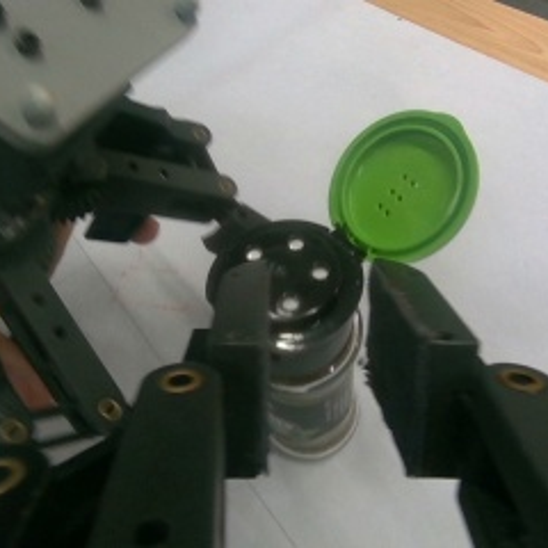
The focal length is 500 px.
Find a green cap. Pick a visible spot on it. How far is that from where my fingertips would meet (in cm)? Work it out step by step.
Where the fingertips would meet: pixel (314, 311), depth ≈ 11.2 cm
Green cap: pixel (405, 176), depth ≈ 13.1 cm
Forward = object depth − fingertip depth = 13.1 − 11.2 = 1.9 cm
Right of the fingertips ≈ 2.6 cm
Down from the fingertips ≈ -3.4 cm
Straight-line distance = √(forward² + right² + down²) = √(1.9² + 2.6² + (-3.4)²) = 4.7 cm
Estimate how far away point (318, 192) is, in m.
0.287
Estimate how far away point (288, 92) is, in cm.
34.4
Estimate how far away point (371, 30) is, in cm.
37.4
